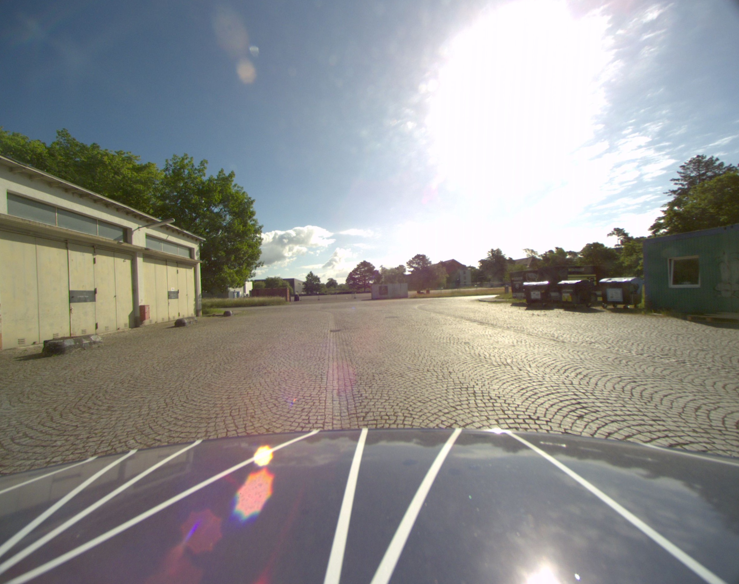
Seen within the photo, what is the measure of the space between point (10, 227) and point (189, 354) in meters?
6.68

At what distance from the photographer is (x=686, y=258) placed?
10.4 m

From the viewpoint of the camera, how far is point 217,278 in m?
21.7

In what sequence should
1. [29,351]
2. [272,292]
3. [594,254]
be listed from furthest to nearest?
1. [594,254]
2. [272,292]
3. [29,351]

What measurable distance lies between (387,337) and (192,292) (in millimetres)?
15932

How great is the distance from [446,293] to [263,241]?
99.0ft

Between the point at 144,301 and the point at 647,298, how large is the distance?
2291cm

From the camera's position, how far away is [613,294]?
13.1m

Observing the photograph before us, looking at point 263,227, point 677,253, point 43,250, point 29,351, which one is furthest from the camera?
point 263,227

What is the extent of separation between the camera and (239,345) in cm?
898

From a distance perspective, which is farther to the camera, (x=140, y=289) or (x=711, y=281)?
(x=140, y=289)

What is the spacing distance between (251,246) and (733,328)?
28674 mm

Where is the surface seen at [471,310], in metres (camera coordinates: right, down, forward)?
(6.21, 1.15, 16.96)

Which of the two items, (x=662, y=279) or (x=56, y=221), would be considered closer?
(x=56, y=221)

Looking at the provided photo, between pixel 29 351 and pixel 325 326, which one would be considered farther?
pixel 325 326

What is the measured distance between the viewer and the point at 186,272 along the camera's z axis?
18.1 meters

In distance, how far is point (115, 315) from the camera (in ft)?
39.9

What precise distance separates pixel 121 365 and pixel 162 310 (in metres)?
10.3

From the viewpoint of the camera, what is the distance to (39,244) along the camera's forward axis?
356 inches

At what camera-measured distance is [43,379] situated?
5.71 metres

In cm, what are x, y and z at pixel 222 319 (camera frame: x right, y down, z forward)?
(-961, 177, 1791)

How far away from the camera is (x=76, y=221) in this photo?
10.4m

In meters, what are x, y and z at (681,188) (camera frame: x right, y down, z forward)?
(73.12, -24.15, 65.88)
